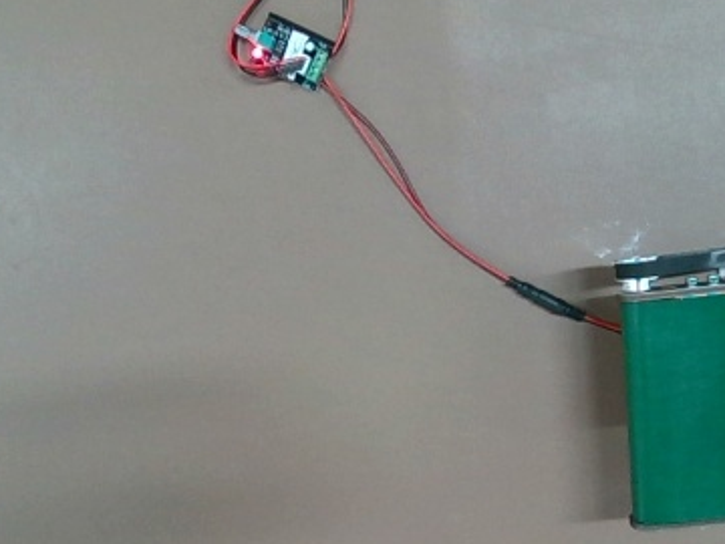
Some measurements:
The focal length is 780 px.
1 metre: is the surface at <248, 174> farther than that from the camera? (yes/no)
no

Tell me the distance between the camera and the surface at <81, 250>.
Estimated at 0.572 metres.

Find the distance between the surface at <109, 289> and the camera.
Around 0.573 metres.

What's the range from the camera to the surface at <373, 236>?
Roughly 0.563 metres from the viewpoint.

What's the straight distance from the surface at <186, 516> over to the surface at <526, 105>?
roughly 0.391 metres

